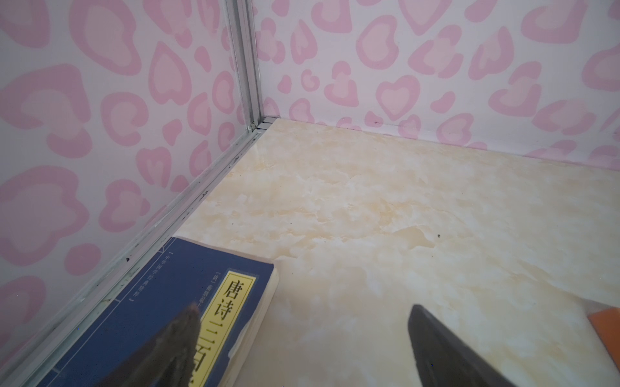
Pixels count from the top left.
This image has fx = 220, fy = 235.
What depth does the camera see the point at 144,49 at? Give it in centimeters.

26.6 cm

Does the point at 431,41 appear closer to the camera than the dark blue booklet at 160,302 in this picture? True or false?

false

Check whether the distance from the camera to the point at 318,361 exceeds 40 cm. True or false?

false

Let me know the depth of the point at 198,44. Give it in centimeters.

33.8 cm

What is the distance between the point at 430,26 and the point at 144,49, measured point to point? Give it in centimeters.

40.0 cm

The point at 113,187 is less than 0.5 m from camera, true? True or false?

true

